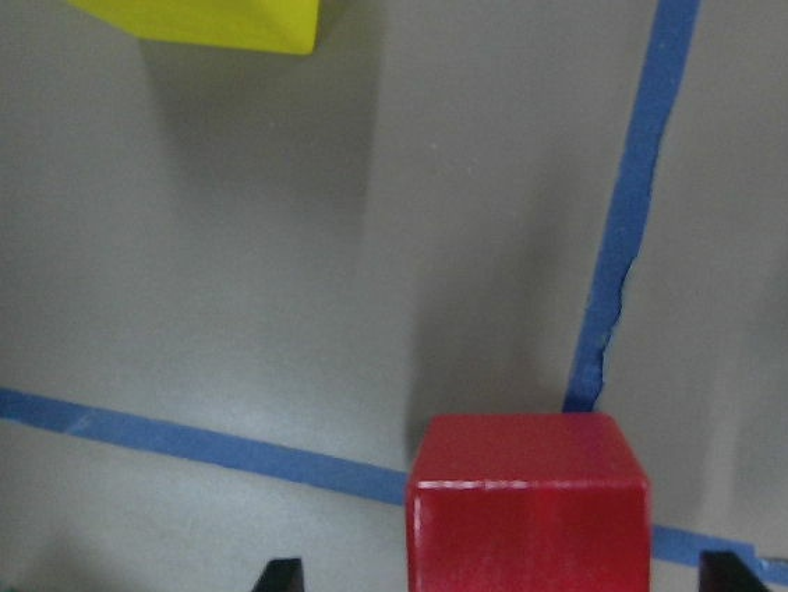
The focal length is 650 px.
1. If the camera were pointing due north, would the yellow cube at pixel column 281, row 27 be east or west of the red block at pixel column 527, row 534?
west
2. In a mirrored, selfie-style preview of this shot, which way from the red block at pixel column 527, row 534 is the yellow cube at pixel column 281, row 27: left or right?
right
